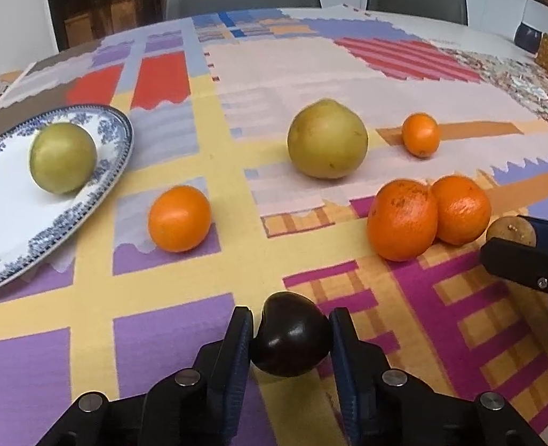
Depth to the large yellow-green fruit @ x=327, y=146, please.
About 0.179 m from the camera.
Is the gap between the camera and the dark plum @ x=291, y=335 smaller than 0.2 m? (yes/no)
Yes.
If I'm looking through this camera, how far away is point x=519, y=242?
Close to 0.130 m.
